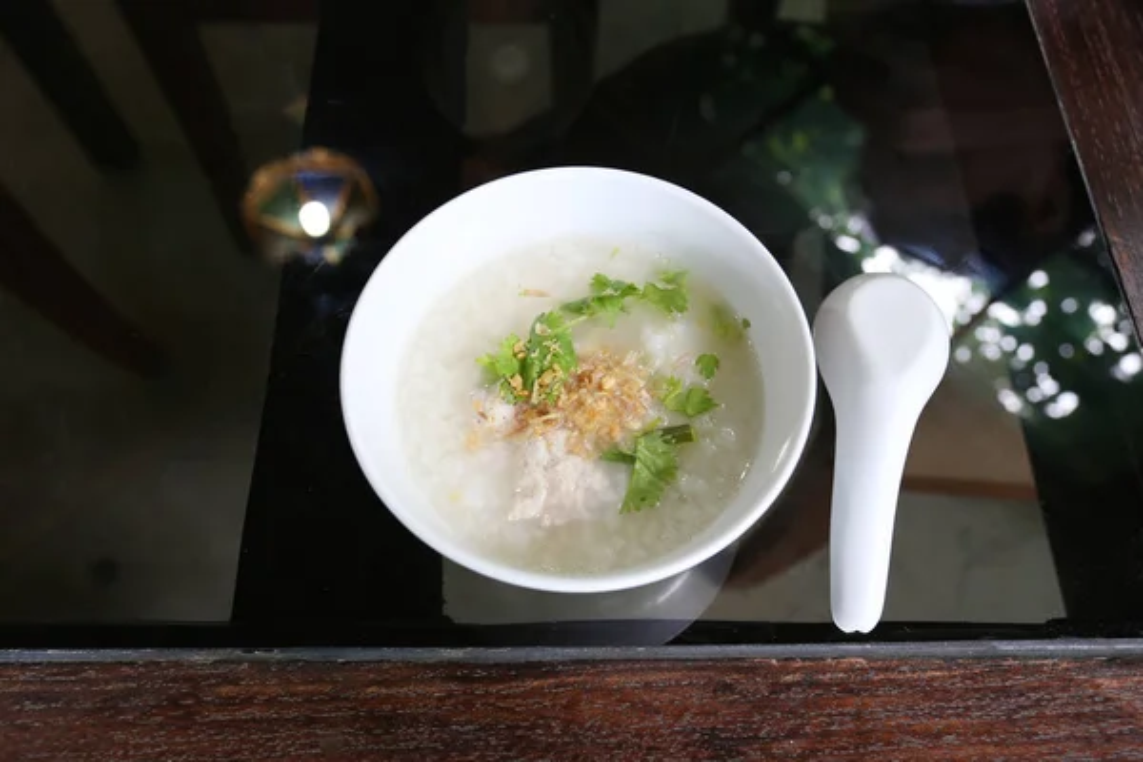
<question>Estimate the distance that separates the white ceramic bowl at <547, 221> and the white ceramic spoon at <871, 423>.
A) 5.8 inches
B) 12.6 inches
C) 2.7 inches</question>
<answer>A</answer>
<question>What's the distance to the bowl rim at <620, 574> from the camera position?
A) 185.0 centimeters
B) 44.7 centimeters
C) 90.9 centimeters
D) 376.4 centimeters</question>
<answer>B</answer>
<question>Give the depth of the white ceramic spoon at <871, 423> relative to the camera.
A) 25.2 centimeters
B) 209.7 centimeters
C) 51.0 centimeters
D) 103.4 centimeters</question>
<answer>C</answer>
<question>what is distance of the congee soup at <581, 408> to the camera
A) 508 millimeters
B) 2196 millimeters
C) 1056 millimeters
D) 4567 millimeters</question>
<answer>A</answer>
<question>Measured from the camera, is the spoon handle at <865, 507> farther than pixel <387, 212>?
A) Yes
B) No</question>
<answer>B</answer>
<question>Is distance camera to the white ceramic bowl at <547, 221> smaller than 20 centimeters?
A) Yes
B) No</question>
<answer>B</answer>
